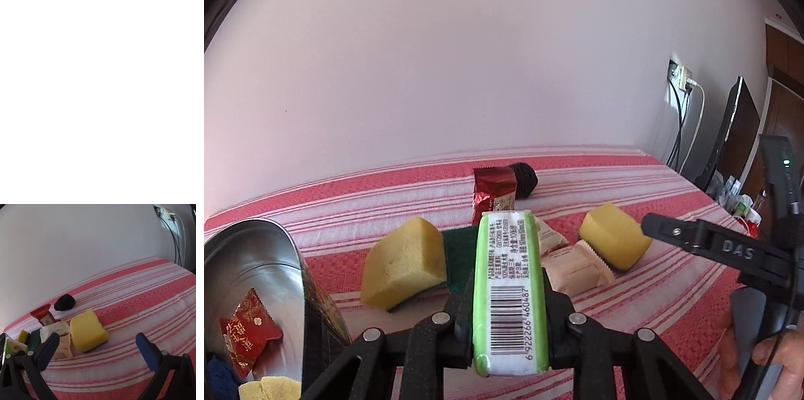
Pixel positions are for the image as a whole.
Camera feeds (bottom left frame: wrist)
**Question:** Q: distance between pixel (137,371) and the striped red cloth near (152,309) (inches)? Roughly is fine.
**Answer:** 5

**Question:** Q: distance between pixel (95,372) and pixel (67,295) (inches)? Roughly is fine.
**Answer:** 8

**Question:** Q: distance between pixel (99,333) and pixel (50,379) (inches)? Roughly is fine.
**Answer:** 6

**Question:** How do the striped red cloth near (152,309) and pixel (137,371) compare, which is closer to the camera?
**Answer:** pixel (137,371)

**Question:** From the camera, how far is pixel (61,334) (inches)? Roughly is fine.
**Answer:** 7

